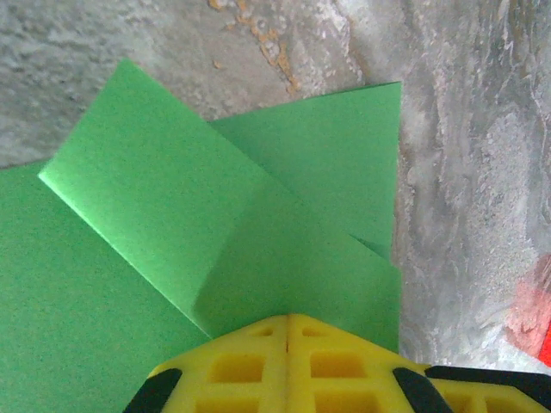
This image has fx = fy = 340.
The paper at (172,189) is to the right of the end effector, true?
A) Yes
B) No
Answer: B
